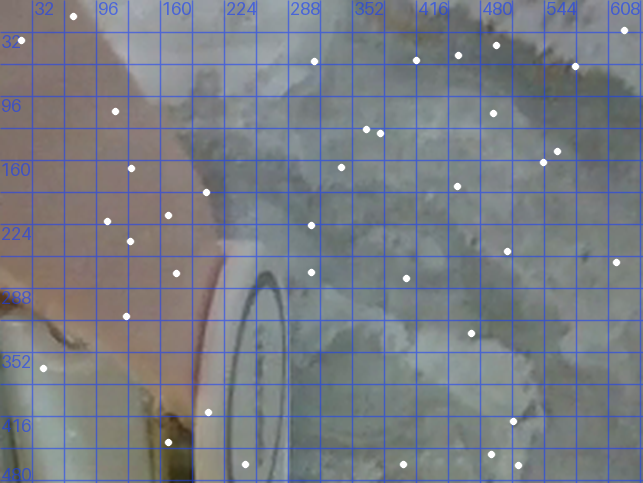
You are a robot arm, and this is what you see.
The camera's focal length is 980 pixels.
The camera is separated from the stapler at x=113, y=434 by 7.3 centimeters.
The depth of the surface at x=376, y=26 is 9.6 centimeters.
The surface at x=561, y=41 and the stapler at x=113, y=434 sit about 5.4 centimeters from each other.
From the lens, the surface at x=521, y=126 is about 9.5 centimeters away.
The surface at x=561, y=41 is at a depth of 9.4 centimeters.
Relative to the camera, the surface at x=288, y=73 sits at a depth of 9.7 centimeters.
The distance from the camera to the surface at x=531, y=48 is 9.4 centimeters.
